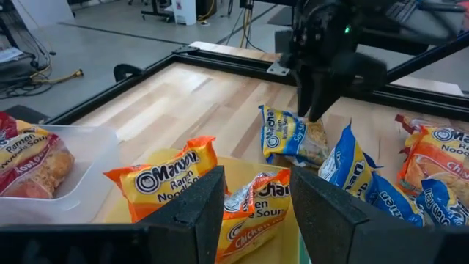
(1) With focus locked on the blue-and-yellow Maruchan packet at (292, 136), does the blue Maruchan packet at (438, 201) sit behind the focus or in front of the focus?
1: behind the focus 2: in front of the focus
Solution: 2
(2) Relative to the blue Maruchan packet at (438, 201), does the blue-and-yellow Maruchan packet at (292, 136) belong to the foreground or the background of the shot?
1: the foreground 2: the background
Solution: 2
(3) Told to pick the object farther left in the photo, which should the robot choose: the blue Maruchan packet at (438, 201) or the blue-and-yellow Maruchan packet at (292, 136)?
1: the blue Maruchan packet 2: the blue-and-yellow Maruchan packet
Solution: 2
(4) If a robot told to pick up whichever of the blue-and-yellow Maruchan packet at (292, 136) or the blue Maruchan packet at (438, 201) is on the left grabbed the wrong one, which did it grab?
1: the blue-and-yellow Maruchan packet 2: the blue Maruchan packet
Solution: 2
